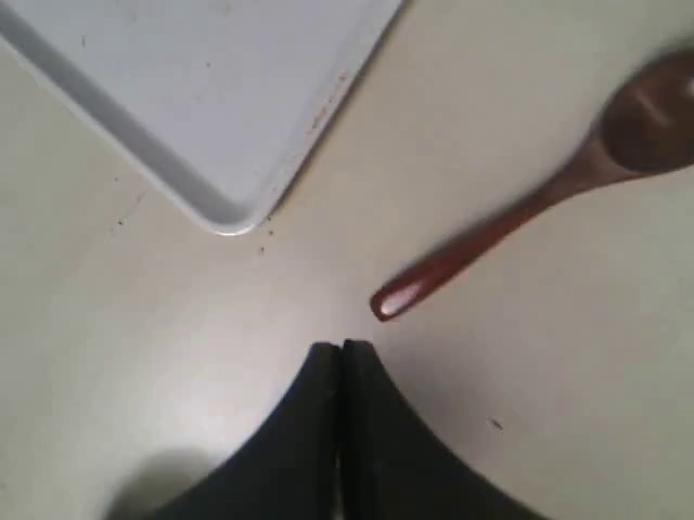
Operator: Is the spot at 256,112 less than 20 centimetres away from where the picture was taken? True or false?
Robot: false
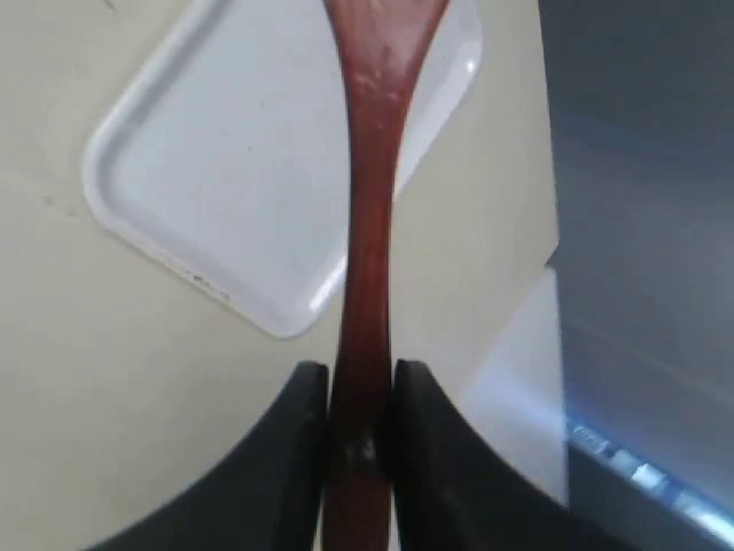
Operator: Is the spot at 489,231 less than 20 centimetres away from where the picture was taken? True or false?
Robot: false
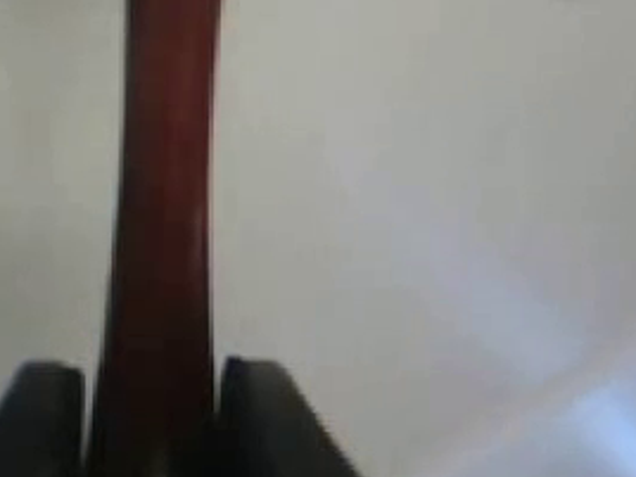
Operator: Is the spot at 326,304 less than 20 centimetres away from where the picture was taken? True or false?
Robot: false
